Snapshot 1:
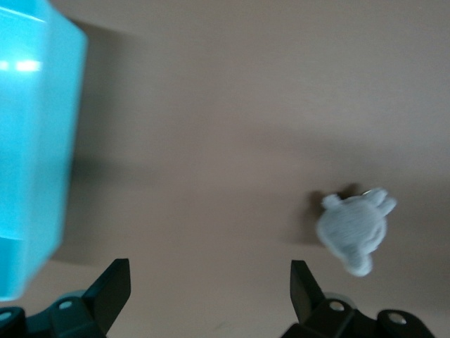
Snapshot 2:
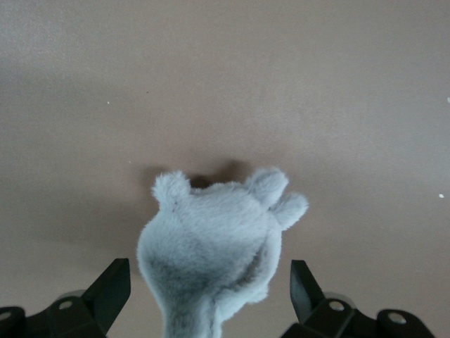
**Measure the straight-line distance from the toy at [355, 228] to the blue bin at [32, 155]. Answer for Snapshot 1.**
approximately 38.4 cm

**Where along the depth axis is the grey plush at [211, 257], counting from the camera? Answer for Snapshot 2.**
approximately 14.6 cm

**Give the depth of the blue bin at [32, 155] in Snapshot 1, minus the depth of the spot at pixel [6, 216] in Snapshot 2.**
8.8 cm

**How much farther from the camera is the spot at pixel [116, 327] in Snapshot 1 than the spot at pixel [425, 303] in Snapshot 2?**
16.9 cm

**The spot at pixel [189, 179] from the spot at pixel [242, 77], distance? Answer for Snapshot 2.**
approximately 7.9 cm

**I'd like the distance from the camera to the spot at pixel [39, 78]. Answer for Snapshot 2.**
approximately 16.3 cm

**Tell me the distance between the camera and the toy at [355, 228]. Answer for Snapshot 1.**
approximately 36.0 cm

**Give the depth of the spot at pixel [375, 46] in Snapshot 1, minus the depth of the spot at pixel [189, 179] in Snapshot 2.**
16.3 cm

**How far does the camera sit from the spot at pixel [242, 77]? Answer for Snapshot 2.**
approximately 18.6 cm

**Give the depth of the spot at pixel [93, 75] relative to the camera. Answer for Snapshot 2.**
approximately 16.8 cm

